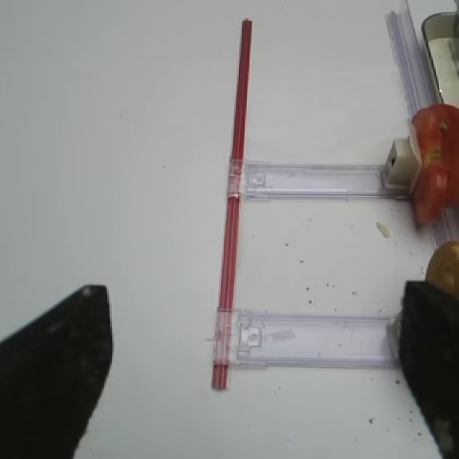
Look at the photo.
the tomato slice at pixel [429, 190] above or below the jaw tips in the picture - Above.
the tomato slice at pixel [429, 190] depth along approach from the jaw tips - 22 cm.
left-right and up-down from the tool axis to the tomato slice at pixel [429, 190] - 13 cm to the right / 4 cm down.
